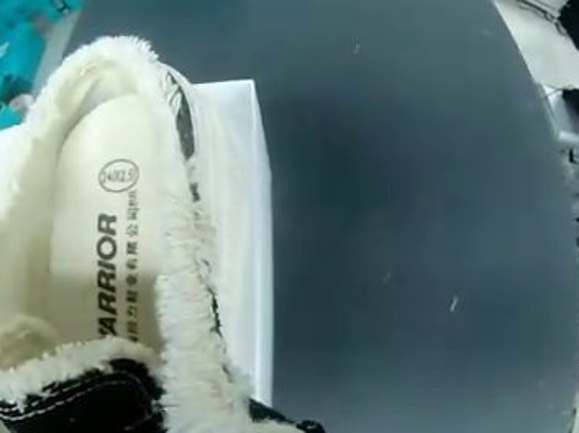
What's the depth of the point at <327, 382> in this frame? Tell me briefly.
Roughly 0.282 m.
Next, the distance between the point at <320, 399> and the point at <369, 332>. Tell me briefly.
Approximately 0.074 m.
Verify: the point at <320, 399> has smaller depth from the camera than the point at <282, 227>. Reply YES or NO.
YES.
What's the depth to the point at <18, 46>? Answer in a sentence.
The camera is 1.147 m from the point at <18, 46>.
